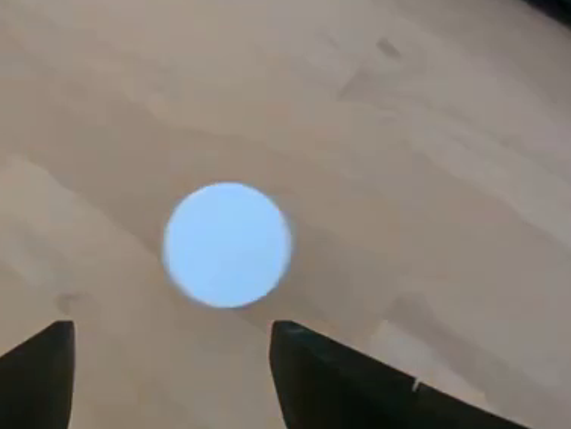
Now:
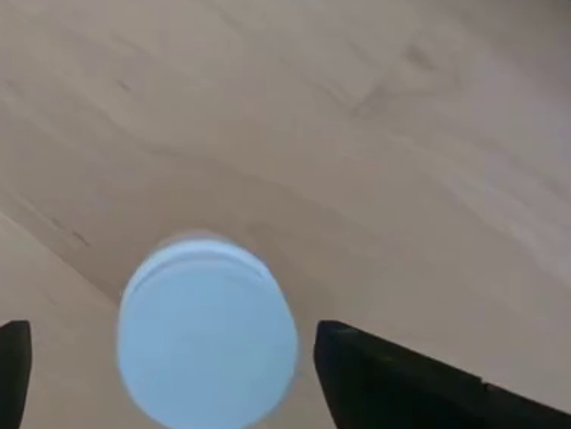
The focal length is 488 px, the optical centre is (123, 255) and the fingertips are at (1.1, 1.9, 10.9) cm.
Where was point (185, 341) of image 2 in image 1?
[212, 239]
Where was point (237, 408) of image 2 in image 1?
[249, 284]
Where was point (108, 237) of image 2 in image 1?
[150, 202]
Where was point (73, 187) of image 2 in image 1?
[122, 166]
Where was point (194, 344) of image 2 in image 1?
[219, 241]
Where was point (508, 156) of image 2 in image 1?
[467, 121]
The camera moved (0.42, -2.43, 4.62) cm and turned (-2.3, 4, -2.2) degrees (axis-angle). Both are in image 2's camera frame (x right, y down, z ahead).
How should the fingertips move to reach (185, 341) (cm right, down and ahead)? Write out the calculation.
Match in image 1: (212, 239)
Lens distortion: small
Corrected for the turn = (212, 239) rotated by (2.3, -4, 2.2) degrees = (178, 222)
Parallax in y = 222 - 341 = -119 px
Pixels from centre = 222 - 255 = -33 px
Depth = (focal length × move down - pixels from centre × move ahead) / parallax = (488 × (-2.43) - (-33) × 4.62) / (-119) = (-1185.84 - (-152.46)) / (-119) = -1033.38 / (-119) = 8.7 cm
Right of the camera = (x - centre x) × depth / focal length = (185 - 123) × 8.7 / 488 = 1.1 cm
Down from the camera = (y - centre y) × depth / focal length = (341 - 255) × 8.7 / 488 = 1.5 cm
From the fingertips = (right, down, depth) - fingertips = (1.1, 1.5, 8.7) - (1.1, 1.9, 10.9) = (0.0, -0.4, -2.2) cm
Is that point where the fingertips would close? maybe
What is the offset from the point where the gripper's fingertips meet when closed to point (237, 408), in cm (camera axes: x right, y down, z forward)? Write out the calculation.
Match in image 1: (249, 284)
Lens distortion: small
Corrected for the turn = (249, 284) rotated by (2.3, -4, 2.2) degrees = (212, 268)
Parallax in y = 268 - 408 = -140 px
Pixels from centre = 268 - 255 = 13 px
Depth = (focal length × move down - pixels from centre × move ahead) / parallax = (488 × (-2.43) - 13 × 4.62) / (-140) = (-1185.84 - 60.06) / (-140) = -1245.9 / (-140) = 8.9 cm
Right of the camera = (x - centre x) × depth / focal length = (237 - 123) × 8.9 / 488 = 2.1 cm
Down from the camera = (y - centre y) × depth / focal length = (408 - 255) × 8.9 / 488 = 2.8 cm
From the fingertips = (right, down, depth) - fingertips = (2.1, 2.8, 8.9) - (1.1, 1.9, 10.9) = (1.0, 0.9, -2.0) cm
Is that point where the fingertips would close? yes
